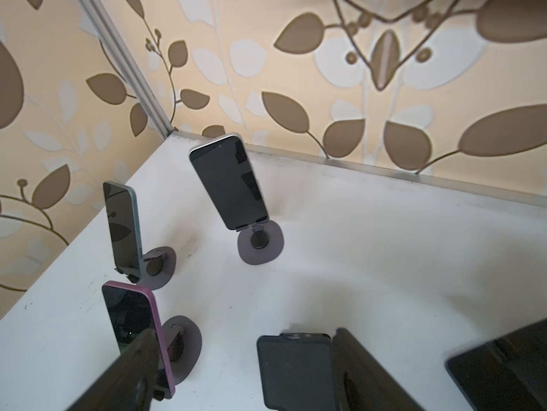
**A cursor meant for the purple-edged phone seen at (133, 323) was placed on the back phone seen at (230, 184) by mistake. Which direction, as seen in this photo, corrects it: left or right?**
left

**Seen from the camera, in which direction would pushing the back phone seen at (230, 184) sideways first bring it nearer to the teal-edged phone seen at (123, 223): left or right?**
left

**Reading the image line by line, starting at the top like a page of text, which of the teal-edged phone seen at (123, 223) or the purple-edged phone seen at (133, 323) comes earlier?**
the teal-edged phone

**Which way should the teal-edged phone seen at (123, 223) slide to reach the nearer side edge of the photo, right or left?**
left

